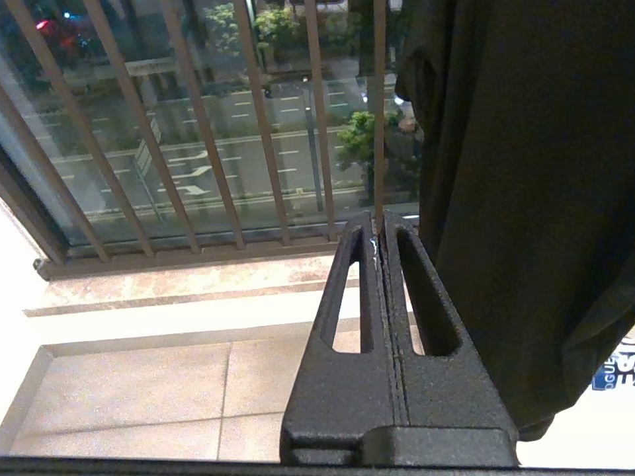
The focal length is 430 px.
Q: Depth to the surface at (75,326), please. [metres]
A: 1.275 metres
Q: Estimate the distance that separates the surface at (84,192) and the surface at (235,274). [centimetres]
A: 41.5 centimetres
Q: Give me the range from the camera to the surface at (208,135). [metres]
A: 0.956 metres
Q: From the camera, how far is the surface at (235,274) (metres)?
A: 1.182 metres
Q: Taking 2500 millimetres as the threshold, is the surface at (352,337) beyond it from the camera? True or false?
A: false
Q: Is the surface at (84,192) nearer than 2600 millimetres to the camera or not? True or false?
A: true
